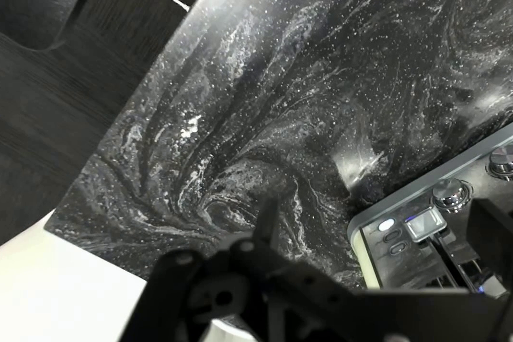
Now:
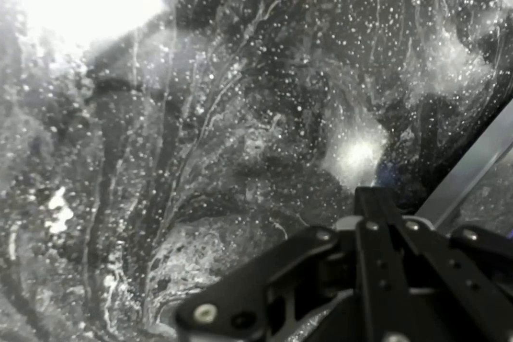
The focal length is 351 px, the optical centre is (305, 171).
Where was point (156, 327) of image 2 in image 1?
[203, 213]
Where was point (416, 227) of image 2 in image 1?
on the gripper
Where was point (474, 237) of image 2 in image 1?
on the gripper
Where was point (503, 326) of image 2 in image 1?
on the gripper
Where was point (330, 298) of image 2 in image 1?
on the gripper
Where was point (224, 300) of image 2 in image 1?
on the gripper
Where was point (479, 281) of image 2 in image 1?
on the gripper
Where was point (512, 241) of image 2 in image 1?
on the gripper
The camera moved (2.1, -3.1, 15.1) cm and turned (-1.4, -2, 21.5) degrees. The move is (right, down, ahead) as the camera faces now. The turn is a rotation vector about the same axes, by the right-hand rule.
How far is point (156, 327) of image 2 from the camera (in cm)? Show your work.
Match in image 1: (203, 213)
Lens distortion: small
Corrected for the turn = (203, 213) rotated by (1.4, 2, -21.5) degrees = (237, 236)
Disparity in y = 236 - 327 = -91 px
Pixels from centre = 236 - 171 = 65 px
Depth = (focal length * move down - pixels from centre * move ahead) / disparity = (351 * (-3.1) - 65 * 15.1) / (-91) = (-1088.1 - 981.5) / (-91) = -2069.6 / (-91) = 22.7 cm
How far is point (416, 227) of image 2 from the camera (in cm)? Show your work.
Match in image 1: it moves with the camera, so can't triangulate
Depth ≈ 12.6 cm
